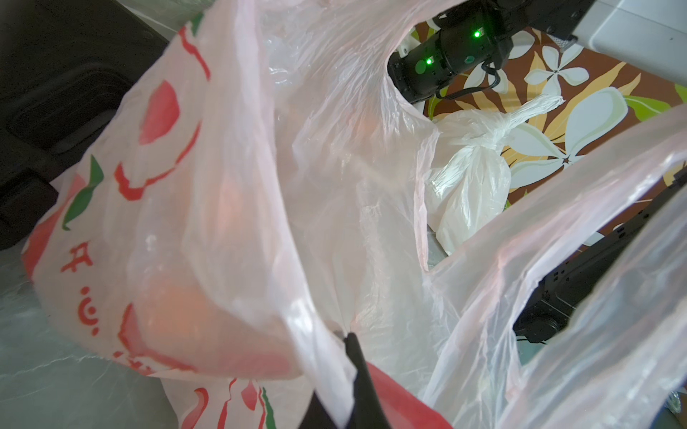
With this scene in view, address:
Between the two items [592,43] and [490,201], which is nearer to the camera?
[592,43]

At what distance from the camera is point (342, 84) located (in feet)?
0.62

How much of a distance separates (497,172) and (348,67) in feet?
1.10

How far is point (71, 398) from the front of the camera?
190 mm

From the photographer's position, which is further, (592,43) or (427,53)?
(427,53)

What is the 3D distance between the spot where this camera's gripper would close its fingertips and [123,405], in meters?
0.24

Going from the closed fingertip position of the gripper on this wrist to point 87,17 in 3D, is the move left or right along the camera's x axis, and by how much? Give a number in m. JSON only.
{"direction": "left", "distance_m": 0.240}

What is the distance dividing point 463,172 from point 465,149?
36 millimetres

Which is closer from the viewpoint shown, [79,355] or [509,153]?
[79,355]

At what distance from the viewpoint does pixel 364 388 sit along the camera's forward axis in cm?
6.7

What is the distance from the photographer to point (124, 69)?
0.23 metres

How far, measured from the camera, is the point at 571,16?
8.14 inches

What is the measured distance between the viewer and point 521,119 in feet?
1.45

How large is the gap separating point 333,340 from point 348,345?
1.5 cm

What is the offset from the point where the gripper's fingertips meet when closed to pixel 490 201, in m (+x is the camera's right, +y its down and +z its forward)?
(0.253, -0.068, 0.315)

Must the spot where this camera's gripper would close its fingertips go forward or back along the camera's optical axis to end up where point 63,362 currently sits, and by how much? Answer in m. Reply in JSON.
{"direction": "forward", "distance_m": 0.098}

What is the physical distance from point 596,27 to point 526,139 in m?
0.41

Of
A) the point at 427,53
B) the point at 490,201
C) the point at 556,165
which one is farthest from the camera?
the point at 556,165

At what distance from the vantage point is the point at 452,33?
273 millimetres

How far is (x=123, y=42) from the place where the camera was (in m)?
0.24

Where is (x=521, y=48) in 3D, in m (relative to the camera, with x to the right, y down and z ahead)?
(0.367, -0.313, 0.489)

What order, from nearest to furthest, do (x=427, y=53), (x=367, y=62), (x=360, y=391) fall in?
(x=360, y=391)
(x=367, y=62)
(x=427, y=53)

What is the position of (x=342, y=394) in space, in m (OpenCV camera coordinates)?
(0.000, 0.045, 0.063)

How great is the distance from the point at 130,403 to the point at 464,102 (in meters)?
0.75

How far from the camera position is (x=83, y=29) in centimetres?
22.0

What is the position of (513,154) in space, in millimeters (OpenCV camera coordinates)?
(422, -132, 589)

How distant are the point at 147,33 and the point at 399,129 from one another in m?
0.28
